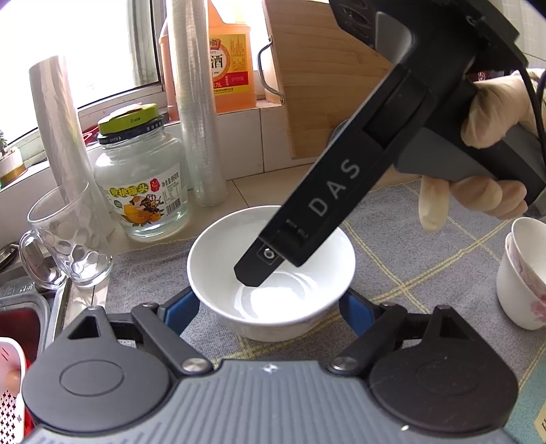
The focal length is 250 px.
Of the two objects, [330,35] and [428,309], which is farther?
[330,35]

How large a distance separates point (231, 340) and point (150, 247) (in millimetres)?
153

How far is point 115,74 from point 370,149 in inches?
19.72

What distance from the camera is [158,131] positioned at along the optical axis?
24.1cm

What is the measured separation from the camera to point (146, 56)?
13.62 inches

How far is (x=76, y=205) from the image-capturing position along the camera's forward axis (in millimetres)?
181

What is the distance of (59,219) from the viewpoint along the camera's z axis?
167mm

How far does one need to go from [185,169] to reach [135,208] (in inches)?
3.15

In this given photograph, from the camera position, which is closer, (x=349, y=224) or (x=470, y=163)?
(x=470, y=163)

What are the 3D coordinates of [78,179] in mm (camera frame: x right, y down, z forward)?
(-216, -56, 222)

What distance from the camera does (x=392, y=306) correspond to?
3.72 inches

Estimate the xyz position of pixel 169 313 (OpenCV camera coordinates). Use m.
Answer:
(-0.046, 0.038, 0.105)

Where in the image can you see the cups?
[518, 273]

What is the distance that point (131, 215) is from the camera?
252 mm

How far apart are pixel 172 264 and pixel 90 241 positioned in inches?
3.62

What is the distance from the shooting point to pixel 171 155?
256 mm

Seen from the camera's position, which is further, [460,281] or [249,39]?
[249,39]

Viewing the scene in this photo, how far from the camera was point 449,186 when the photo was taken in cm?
9.8
